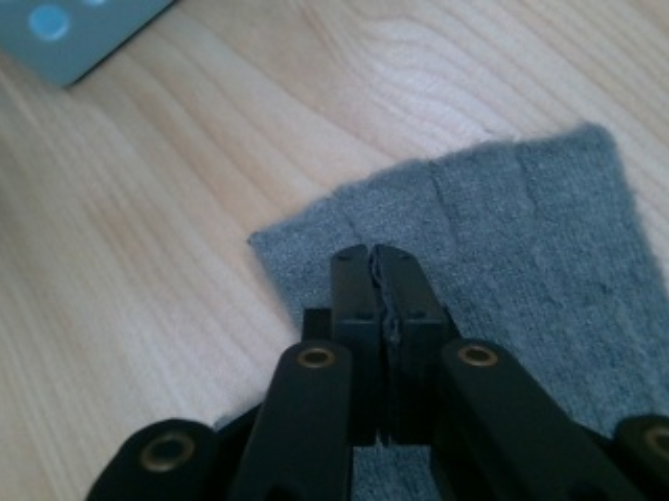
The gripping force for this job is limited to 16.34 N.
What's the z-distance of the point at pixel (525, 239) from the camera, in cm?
Approx. 9.5 centimetres.
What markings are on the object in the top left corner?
Light blue round spots
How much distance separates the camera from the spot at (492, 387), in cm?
Approx. 6.1 centimetres.
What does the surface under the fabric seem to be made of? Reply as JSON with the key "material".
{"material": "wood"}
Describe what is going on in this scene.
A black two-fingered gripper is over a piece of grey-blue fabric lying on a pale surface, and its fingers look closed with a bit of the fabric pinched between them. The corner of a blue-grey object shows at the top left.
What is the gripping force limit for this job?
16.34 N
